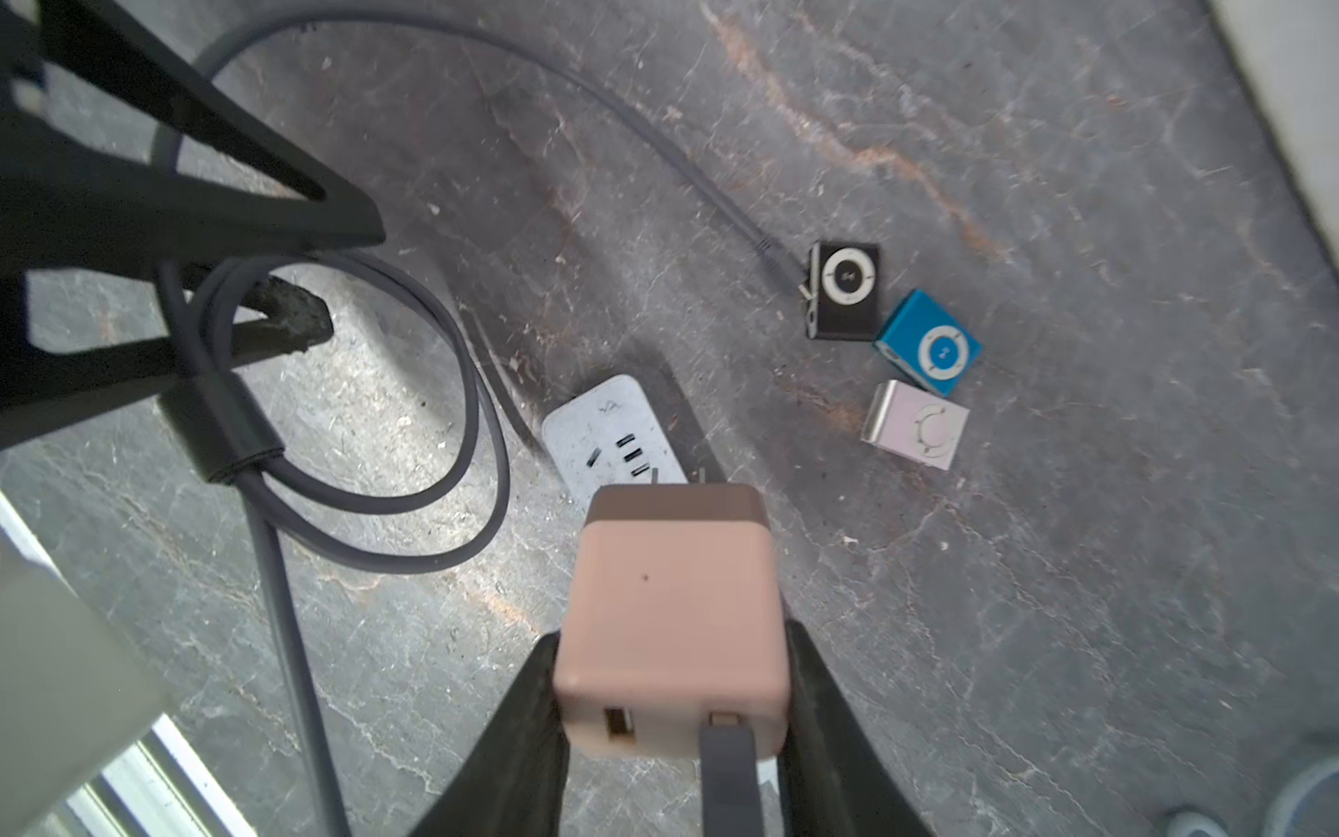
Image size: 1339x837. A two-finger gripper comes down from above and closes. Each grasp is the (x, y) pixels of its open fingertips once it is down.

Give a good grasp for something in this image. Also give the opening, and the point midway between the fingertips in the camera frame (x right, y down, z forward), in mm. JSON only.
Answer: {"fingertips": [[848, 389], [935, 280]], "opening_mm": 61, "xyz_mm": [108, -30, 218]}

